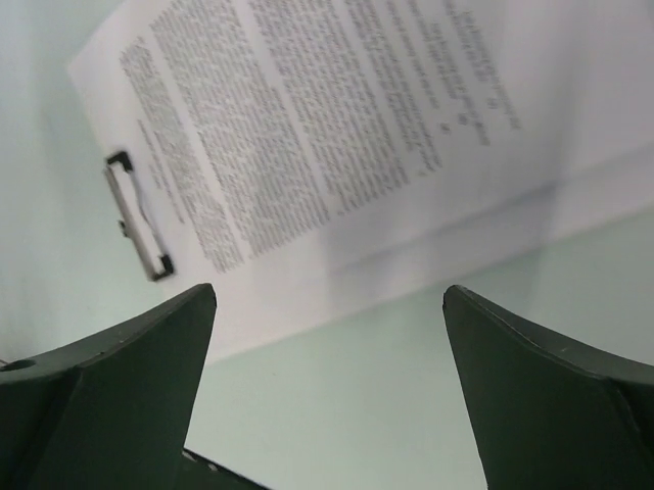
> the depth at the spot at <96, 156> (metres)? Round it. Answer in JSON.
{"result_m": 0.26}
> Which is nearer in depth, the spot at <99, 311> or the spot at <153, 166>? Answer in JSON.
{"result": "spot at <153, 166>"}
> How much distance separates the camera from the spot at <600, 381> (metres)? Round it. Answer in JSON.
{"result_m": 0.06}
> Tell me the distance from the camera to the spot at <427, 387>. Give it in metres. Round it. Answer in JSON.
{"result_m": 0.21}
